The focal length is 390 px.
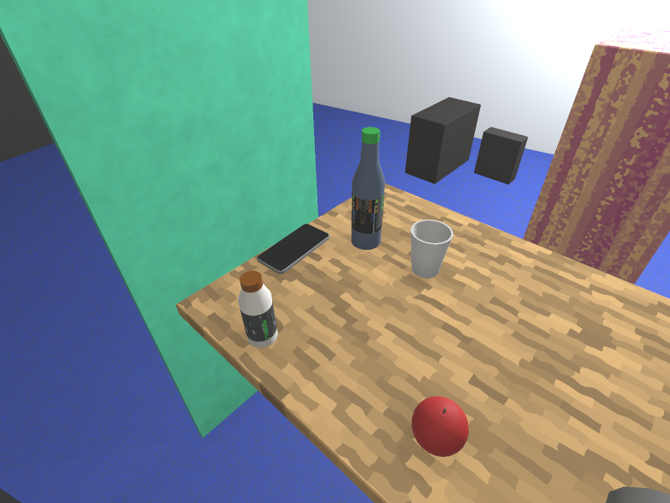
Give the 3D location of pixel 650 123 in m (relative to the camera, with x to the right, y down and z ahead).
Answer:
(1.111, -0.450, 1.363)

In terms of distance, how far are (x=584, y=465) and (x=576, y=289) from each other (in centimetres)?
31.5

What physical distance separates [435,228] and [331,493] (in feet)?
3.02

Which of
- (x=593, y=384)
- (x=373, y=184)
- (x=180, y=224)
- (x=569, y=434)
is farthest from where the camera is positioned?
(x=180, y=224)

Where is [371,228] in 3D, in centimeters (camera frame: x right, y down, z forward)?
(6.9, -4.4, 73.3)

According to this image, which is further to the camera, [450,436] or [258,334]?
[258,334]

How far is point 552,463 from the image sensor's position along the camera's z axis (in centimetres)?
45.5

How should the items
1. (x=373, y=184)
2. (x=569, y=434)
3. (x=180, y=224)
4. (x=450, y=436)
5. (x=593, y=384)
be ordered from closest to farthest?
1. (x=450, y=436)
2. (x=569, y=434)
3. (x=593, y=384)
4. (x=373, y=184)
5. (x=180, y=224)

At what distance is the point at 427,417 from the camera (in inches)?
17.40

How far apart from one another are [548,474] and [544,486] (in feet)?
0.05

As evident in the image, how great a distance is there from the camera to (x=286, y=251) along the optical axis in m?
0.75

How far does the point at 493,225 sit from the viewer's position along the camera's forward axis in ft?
7.26

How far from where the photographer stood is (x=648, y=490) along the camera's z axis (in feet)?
1.01

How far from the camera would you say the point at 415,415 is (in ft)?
1.50

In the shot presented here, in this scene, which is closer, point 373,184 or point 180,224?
point 373,184

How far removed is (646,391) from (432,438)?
326 millimetres

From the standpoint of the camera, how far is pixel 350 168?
9.066ft

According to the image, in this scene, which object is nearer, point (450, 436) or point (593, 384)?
point (450, 436)

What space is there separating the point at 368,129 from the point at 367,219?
6.34 inches

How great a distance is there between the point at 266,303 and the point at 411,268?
0.30 meters

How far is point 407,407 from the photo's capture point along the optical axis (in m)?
0.51

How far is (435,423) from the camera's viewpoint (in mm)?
435

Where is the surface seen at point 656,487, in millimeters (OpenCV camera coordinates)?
(360, 264, 433)
